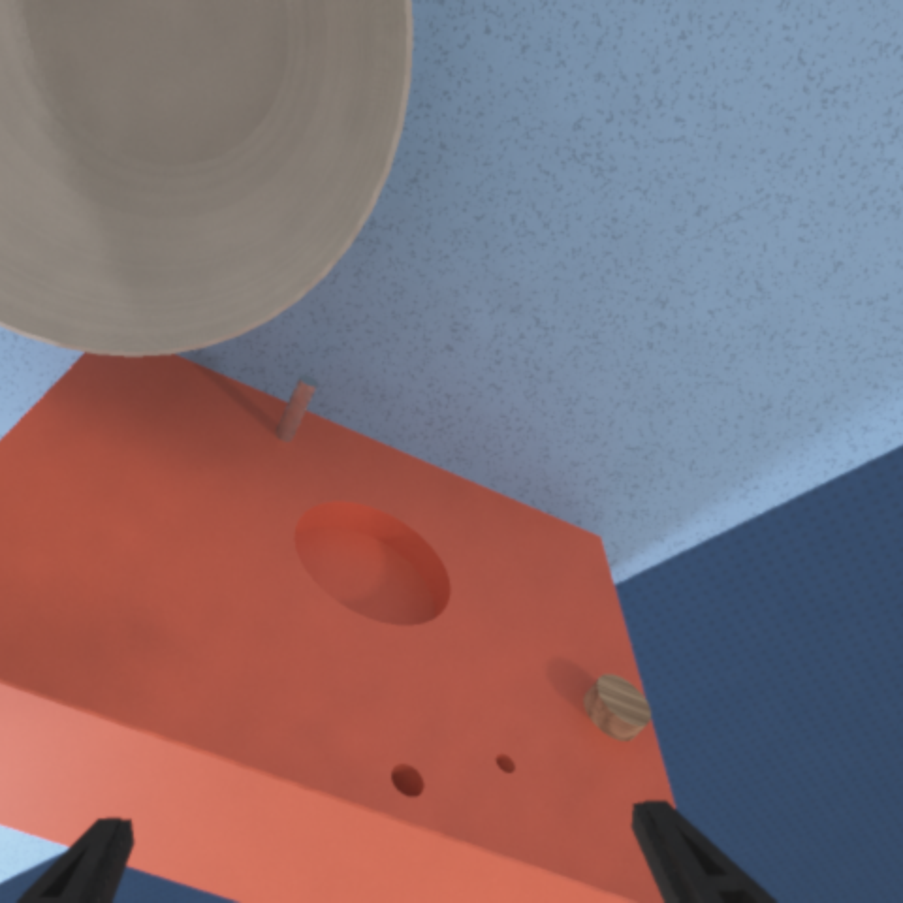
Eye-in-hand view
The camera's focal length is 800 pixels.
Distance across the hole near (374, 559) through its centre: 5 centimeters
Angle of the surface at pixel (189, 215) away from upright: 40 degrees
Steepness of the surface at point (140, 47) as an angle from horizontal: 0 degrees
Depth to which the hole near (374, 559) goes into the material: 1 centimeter
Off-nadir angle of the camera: 31 degrees
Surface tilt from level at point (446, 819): 90 degrees
